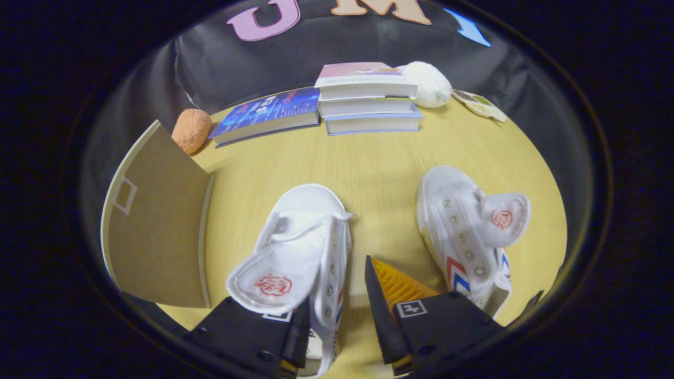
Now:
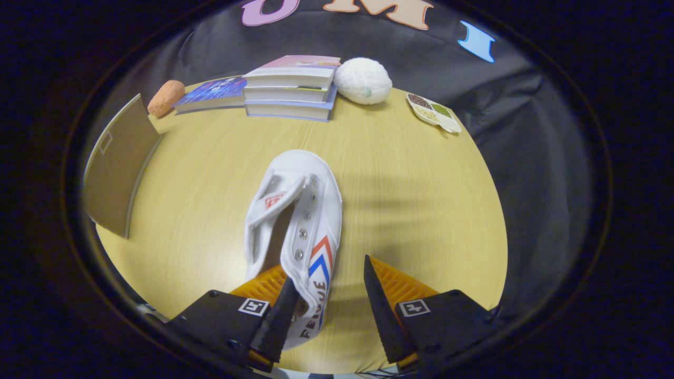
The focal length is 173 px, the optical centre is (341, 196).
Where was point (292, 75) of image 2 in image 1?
[375, 83]
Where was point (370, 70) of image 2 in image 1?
[432, 73]
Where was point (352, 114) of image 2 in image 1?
[430, 120]
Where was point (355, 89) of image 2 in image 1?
[427, 94]
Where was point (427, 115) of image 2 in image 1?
[479, 108]
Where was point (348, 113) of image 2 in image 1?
[426, 119]
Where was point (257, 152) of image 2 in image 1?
[376, 174]
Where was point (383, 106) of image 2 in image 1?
[446, 106]
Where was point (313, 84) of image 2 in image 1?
[398, 92]
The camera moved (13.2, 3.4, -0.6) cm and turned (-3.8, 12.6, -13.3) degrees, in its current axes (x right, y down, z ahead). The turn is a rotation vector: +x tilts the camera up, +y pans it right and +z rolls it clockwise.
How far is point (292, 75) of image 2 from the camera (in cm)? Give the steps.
Same point in image 1: (375, 83)
Lens distortion: too large to triangulate
Estimated depth ≈ 20.8 cm
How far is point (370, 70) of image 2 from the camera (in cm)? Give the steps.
Same point in image 1: (432, 73)
Lens distortion: too large to triangulate
Estimated depth ≈ 25.0 cm
